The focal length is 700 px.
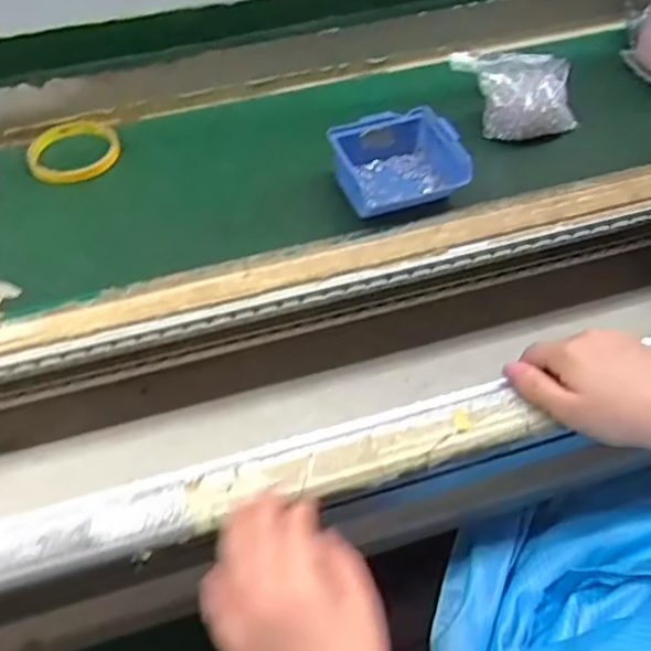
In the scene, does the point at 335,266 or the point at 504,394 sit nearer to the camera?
the point at 504,394

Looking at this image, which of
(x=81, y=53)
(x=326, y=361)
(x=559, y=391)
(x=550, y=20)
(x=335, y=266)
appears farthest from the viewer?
(x=81, y=53)

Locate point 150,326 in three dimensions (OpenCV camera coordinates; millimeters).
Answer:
(-137, 0, 544)

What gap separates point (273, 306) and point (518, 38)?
0.42m

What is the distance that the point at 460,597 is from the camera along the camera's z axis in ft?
1.79

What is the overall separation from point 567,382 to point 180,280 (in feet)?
1.00

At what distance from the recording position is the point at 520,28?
740 millimetres

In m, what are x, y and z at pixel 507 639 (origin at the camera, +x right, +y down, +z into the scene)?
(0.132, 0.228, 0.505)

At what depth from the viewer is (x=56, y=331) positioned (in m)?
0.53

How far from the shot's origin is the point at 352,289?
57.1cm

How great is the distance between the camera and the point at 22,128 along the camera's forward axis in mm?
669

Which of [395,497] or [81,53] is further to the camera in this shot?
[81,53]

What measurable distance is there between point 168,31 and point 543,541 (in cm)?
160.8

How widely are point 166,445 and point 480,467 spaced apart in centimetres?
27.1

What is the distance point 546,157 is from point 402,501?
0.37 m

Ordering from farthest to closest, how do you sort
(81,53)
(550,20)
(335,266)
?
1. (81,53)
2. (550,20)
3. (335,266)

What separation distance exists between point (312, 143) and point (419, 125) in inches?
4.84

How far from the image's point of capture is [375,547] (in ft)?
1.88

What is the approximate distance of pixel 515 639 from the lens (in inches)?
19.82

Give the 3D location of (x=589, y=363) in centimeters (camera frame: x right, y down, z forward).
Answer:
(17.5, 2.5, 46.2)

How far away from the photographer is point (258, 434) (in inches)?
24.21

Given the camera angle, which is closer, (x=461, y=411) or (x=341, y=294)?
(x=461, y=411)

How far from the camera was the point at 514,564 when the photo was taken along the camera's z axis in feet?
1.82
